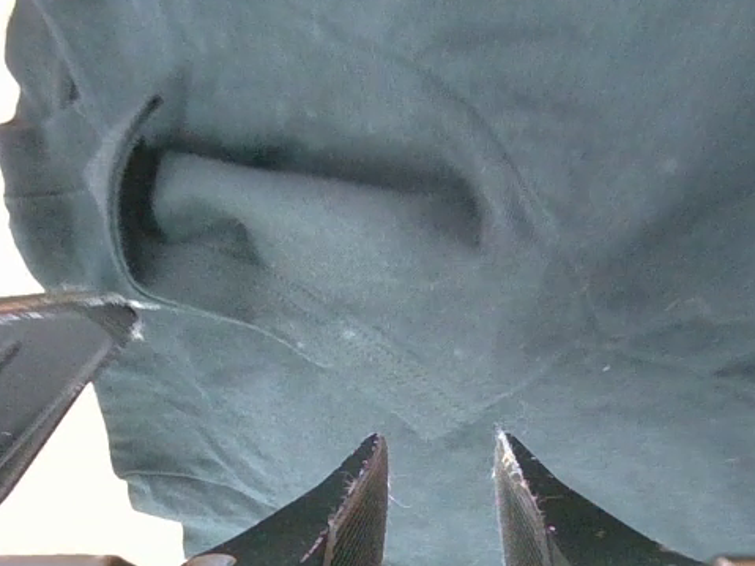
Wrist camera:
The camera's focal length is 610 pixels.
Prompt: Should the TCP slide left or right to align with the black cloth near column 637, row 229?
Response: right

Prompt: Compute the distance along the gripper's forward axis from the finger tips to the black cloth.
Response: 47 millimeters

